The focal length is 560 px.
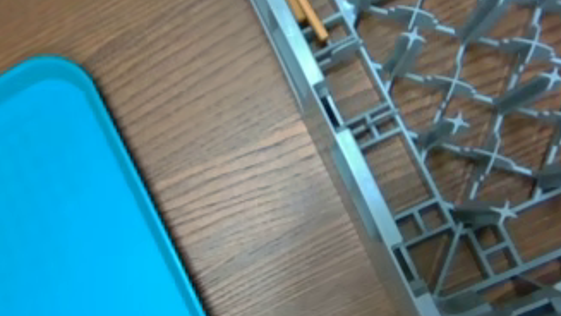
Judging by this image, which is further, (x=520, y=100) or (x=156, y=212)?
(x=156, y=212)

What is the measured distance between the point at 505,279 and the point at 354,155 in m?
0.15

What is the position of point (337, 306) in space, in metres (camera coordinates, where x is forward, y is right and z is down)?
(0.402, 0.039, 0.106)

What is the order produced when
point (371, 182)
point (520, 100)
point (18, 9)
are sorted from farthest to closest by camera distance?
point (18, 9) > point (520, 100) > point (371, 182)

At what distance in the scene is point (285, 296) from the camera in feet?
1.33

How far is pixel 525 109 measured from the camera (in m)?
0.39

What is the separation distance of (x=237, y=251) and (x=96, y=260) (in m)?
0.11

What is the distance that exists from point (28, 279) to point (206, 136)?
7.15 inches

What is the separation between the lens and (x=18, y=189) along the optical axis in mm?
422

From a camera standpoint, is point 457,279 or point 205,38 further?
point 205,38

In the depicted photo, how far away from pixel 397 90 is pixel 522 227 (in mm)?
123

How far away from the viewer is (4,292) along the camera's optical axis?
41.5 cm

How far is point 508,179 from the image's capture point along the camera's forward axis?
0.40 m

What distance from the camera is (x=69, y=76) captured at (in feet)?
1.39

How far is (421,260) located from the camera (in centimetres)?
39.5

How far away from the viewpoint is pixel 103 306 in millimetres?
409

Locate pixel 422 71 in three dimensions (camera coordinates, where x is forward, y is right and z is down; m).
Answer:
(0.406, 0.096, -0.059)

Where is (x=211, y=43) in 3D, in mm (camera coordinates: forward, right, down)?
(424, -53, -87)

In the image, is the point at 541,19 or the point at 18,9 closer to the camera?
the point at 541,19

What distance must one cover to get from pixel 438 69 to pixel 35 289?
0.34 m

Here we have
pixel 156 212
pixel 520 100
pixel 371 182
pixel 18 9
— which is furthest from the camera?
pixel 18 9

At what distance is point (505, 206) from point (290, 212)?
0.14 metres

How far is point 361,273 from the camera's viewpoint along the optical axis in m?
0.40
